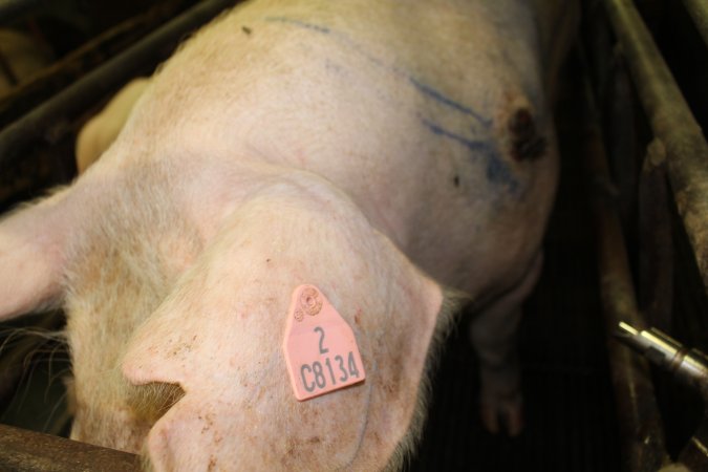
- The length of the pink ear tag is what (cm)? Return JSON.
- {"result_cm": 7.2}
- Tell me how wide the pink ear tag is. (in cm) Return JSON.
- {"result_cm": 4.7}
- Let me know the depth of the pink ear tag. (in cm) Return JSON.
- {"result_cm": 65.2}
